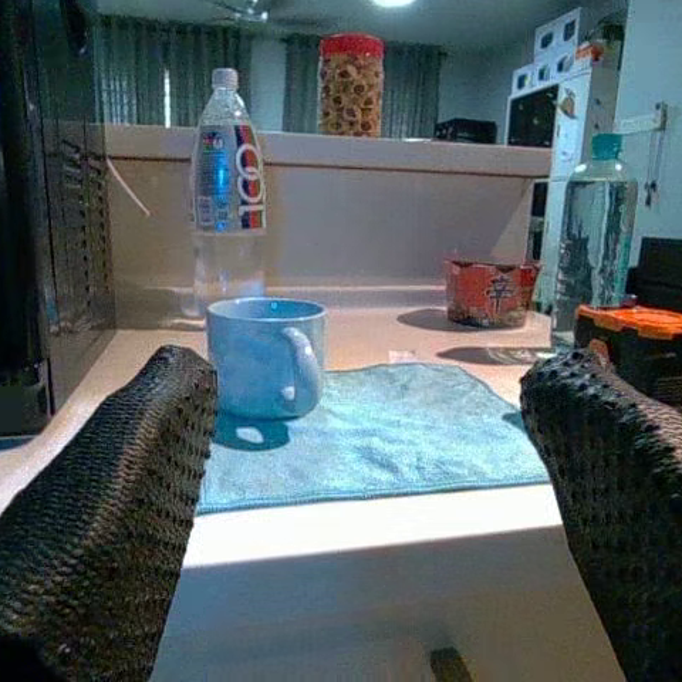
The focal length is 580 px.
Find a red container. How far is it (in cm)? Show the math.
Pixel: (489, 290)
Endpoints: (447, 292), (534, 295)
Size in pixels = sqrt((534 - 447)^2 + (295 - 292)^2) = 87 px
Physical size ≈ 9.5 cm
Distance = focal length * physical size / size in pixels = 580 * 9.5 / 87 = 63.3 cm
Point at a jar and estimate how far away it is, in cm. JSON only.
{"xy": [351, 85], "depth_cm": 78.7}
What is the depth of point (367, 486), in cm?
27.1
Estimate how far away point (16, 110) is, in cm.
28.2
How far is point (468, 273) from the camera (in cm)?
63.3
